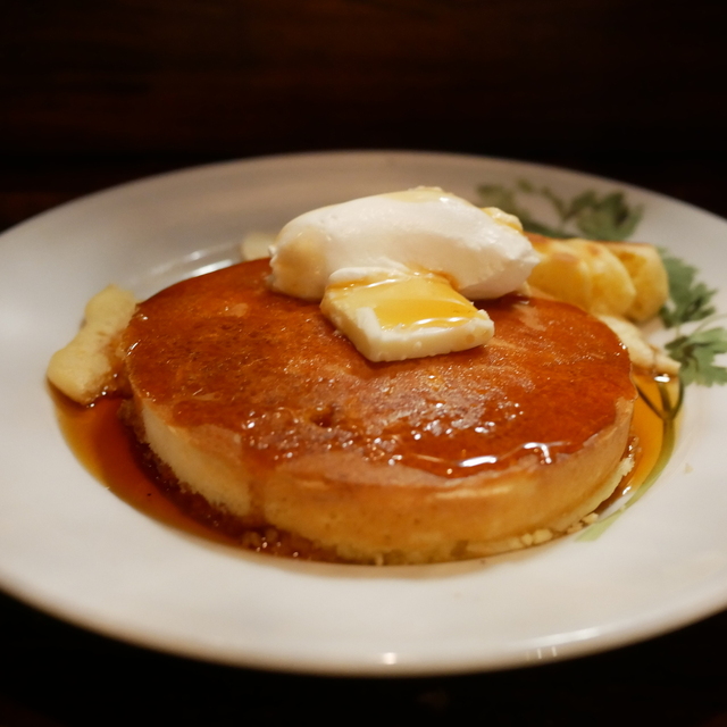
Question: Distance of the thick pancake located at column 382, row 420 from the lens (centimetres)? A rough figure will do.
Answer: About 24 cm.

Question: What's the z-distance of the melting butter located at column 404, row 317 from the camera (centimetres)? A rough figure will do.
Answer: About 25 cm.

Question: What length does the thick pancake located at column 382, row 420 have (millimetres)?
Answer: About 112 mm.

